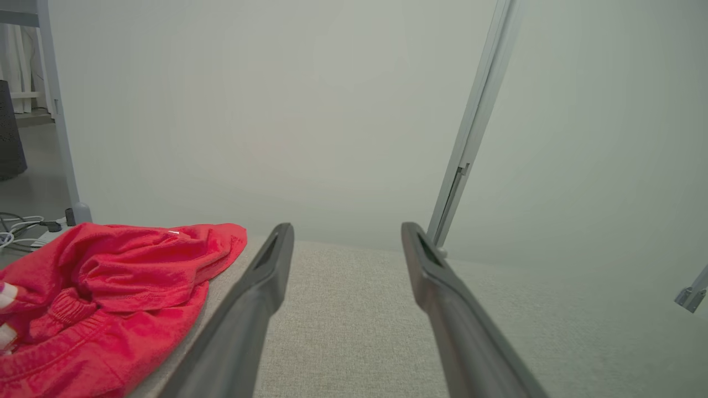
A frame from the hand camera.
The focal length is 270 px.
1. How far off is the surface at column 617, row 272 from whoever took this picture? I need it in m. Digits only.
0.834
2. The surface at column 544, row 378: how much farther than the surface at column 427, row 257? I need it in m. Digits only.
0.176
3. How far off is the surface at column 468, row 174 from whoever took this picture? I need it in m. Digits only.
0.707
